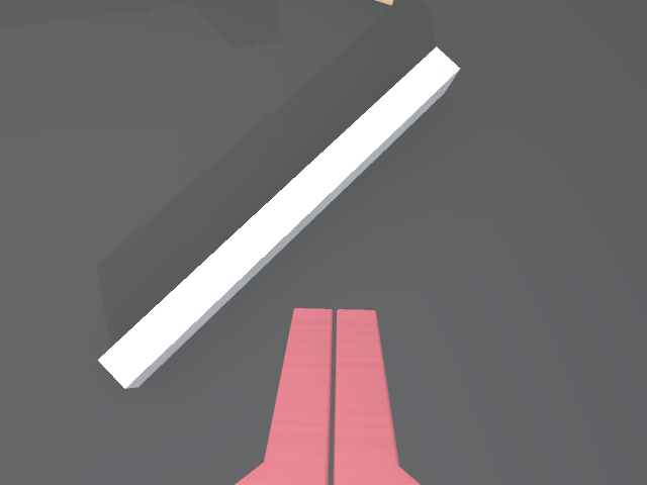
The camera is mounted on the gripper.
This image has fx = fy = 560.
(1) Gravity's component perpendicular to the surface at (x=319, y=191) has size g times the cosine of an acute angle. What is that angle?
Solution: ~1°
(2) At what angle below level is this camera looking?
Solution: ~75°
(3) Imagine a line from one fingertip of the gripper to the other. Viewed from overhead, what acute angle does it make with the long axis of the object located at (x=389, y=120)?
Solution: ~47°
